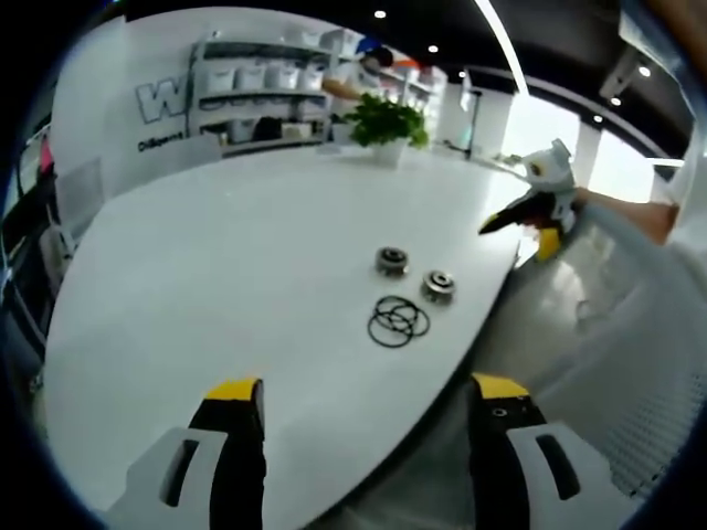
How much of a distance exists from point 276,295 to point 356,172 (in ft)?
1.96

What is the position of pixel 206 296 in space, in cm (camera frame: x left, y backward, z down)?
(17.4, -22.2, 2.7)

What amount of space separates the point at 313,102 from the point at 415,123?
2.31 metres

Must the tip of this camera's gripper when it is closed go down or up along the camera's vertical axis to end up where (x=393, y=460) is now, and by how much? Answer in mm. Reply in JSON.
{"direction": "down", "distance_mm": 74}

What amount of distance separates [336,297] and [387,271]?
72 millimetres

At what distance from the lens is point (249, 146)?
1.80m

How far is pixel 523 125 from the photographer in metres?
3.16

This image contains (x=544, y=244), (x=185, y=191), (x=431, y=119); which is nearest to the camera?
(x=544, y=244)

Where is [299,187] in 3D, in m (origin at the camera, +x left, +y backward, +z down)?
(0.153, -0.551, -0.213)

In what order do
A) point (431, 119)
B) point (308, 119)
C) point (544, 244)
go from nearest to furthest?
1. point (544, 244)
2. point (308, 119)
3. point (431, 119)

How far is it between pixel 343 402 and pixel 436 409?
7.8cm

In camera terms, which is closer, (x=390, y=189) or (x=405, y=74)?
(x=390, y=189)

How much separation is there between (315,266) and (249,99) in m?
2.64

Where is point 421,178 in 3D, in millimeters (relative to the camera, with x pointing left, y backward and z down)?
(-215, -770, -333)

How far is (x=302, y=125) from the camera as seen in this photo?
2228mm

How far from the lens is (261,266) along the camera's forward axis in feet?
0.91

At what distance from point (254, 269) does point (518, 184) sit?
166.2cm

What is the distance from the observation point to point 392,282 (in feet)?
0.91

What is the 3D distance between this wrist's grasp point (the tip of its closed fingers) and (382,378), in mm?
69

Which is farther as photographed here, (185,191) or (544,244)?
(185,191)

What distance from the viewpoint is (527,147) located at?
3275 mm

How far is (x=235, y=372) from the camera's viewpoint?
161 mm

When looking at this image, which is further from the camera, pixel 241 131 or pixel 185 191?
pixel 241 131

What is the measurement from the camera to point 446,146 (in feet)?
6.23

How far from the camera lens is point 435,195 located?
0.60 metres

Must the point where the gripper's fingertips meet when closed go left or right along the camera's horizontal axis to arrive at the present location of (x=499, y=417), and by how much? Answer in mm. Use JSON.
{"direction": "right", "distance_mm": 49}

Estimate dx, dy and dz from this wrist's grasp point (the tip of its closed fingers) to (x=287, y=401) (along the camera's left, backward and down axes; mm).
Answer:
(58, -35, 38)
